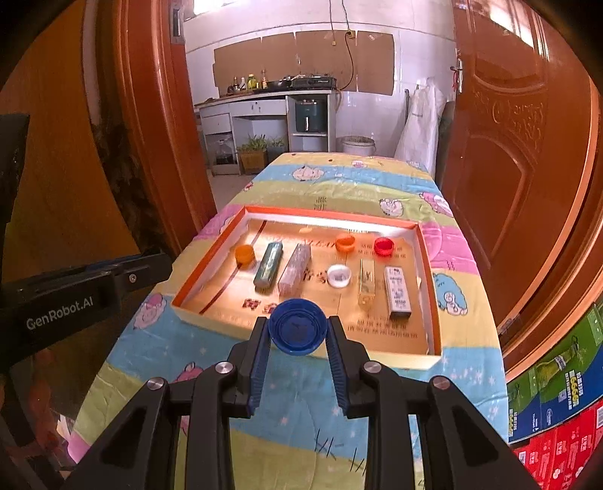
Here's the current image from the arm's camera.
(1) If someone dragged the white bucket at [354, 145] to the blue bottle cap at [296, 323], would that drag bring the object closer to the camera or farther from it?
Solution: Closer
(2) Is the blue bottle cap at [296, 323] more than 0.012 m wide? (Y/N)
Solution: Y
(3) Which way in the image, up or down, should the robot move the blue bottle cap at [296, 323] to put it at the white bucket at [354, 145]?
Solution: Up
